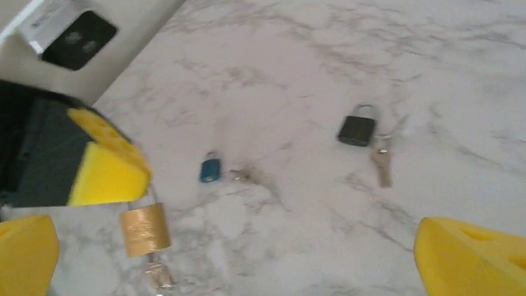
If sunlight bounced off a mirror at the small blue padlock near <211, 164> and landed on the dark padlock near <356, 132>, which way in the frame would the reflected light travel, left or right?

right

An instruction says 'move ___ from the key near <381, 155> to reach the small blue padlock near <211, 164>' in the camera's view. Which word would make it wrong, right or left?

right

